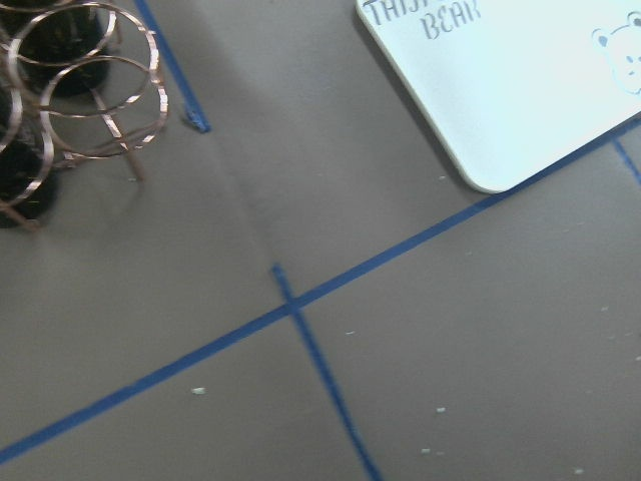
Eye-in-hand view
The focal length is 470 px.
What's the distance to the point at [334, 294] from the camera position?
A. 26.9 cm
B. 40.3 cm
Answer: B
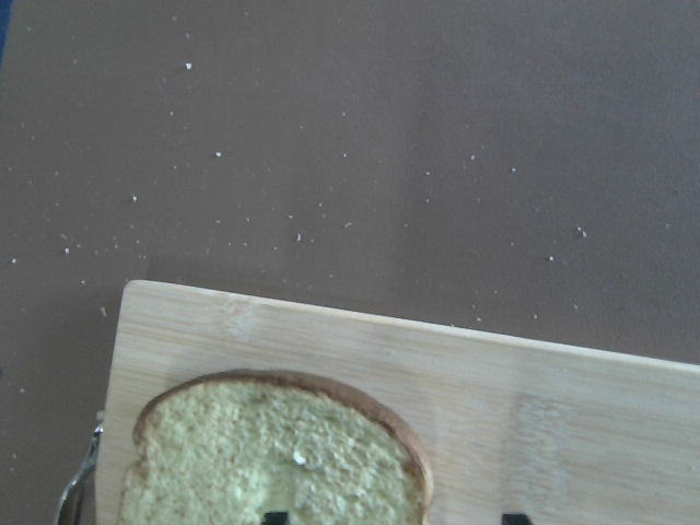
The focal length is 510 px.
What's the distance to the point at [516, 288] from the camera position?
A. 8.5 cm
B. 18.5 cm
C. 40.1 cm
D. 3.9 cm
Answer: B
